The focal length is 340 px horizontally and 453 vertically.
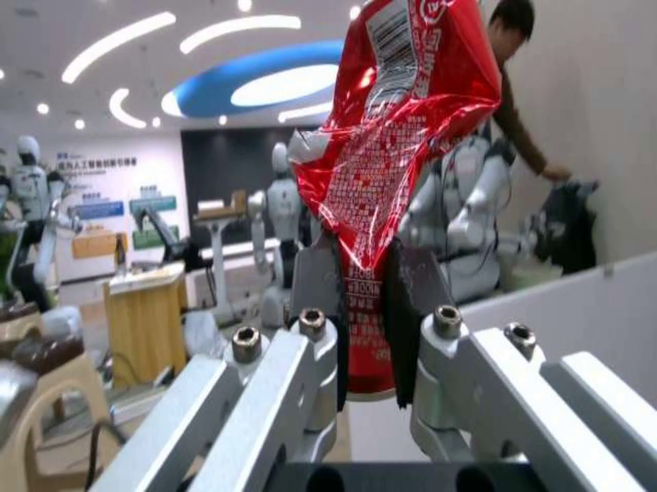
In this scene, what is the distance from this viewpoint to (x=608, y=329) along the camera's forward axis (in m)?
1.033

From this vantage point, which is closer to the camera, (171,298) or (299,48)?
(171,298)

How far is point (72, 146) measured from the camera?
6.046m

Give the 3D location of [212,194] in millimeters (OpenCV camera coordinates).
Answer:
(-2311, -786, 6566)

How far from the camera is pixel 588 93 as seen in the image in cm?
181.3

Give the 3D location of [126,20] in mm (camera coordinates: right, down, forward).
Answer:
(-2548, -2140, 4139)

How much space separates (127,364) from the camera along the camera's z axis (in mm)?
2026

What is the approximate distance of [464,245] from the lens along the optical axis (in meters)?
1.391

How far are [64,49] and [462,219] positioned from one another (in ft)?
17.509

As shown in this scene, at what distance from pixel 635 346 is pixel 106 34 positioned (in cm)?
551.9

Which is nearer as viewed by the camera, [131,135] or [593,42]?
[593,42]

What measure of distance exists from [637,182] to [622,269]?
3.036ft

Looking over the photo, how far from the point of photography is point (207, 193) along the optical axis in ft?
21.473

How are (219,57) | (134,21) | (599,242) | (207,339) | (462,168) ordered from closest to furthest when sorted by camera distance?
(462,168) < (599,242) < (207,339) < (134,21) < (219,57)

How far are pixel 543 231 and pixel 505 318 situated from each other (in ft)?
3.025

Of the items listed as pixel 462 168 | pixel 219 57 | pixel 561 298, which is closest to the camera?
pixel 561 298

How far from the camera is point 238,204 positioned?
9.931ft

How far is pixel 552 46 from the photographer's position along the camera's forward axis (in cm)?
194.5

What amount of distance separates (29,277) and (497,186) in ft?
12.984

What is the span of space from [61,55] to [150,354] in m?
4.214

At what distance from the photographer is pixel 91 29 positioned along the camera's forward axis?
13.639 feet

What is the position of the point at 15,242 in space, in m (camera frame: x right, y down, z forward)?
(-2.933, -0.033, 3.091)
